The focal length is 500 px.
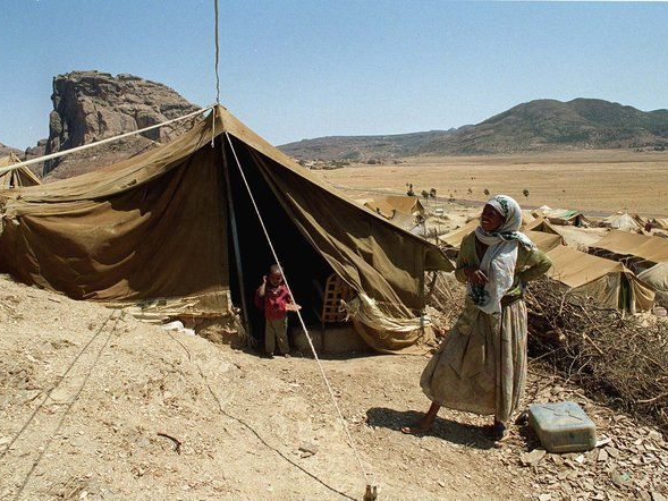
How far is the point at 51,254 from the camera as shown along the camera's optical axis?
5.68m

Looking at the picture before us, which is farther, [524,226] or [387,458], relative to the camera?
[524,226]

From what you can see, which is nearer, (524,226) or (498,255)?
(498,255)

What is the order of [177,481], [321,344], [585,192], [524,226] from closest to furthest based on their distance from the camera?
1. [177,481]
2. [321,344]
3. [524,226]
4. [585,192]

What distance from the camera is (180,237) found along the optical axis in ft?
20.2

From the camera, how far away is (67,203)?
19.4ft

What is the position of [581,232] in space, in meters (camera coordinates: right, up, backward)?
(9.78, 0.70, -19.73)

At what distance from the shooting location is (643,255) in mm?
15891

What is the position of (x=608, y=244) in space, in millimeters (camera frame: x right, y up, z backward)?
(9379, 214, -17060)

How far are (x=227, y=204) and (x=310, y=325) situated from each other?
6.49 feet

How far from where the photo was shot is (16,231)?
217 inches

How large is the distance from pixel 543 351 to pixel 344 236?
112 inches

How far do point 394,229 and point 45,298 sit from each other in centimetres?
419

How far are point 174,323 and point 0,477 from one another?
10.4 ft

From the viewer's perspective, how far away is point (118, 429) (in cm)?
353

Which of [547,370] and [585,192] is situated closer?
[547,370]

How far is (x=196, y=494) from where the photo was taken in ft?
10.4

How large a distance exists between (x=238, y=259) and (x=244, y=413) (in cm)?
254

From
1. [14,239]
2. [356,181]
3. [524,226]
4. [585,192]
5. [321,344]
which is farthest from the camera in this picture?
[356,181]

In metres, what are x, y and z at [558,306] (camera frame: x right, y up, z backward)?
(2.79, -0.70, -6.20)

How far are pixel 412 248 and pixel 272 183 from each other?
206 centimetres

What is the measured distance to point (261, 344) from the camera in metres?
6.50

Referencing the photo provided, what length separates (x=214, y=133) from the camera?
6.19 m
